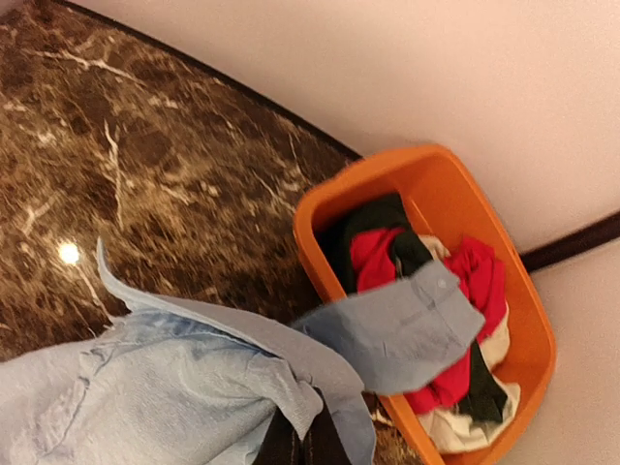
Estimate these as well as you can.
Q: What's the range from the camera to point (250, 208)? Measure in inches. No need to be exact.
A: 16 in
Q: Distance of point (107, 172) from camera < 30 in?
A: Yes
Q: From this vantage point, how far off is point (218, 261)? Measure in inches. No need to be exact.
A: 15 in
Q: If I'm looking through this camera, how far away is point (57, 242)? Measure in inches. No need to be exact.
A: 12 in
